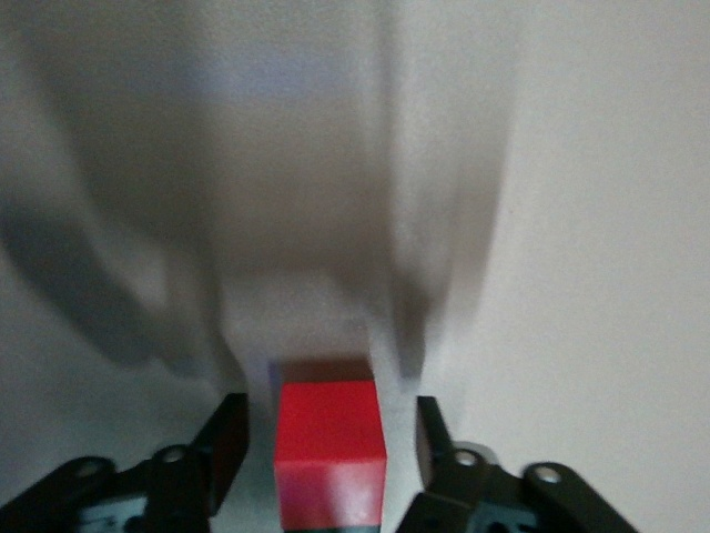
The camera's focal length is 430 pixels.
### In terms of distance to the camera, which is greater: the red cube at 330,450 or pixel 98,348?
pixel 98,348

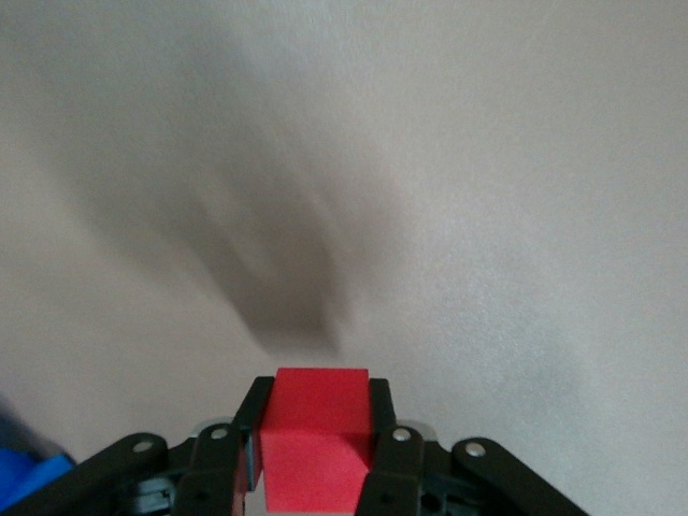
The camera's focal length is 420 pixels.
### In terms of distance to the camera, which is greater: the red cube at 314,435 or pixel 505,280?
pixel 505,280

